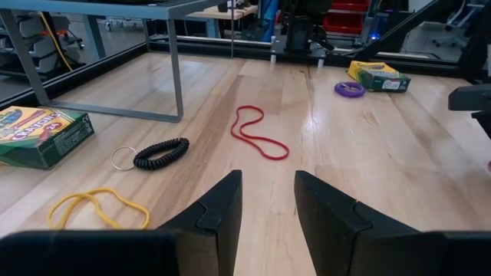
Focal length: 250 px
**Question:** Which way, and how far, should the hand shift sideways to be centered on the box seen at (41, 133) in centimeters?
**Answer:** Left by 21.7 cm.

**Question:** What is the lateral distance, with direction, from the gripper tips to the black coil seen at (178, 144) in centimeters?
**Answer:** Left by 8.8 cm.

**Question:** Report the distance the box seen at (41, 133) lies ahead of the fingertips along the gripper's heading. [centimeters]
**Answer:** 13.7 cm.

**Question:** Give me the range from the camera to the black coil seen at (178, 144). [centimeters]
**Answer:** 27.8 cm.

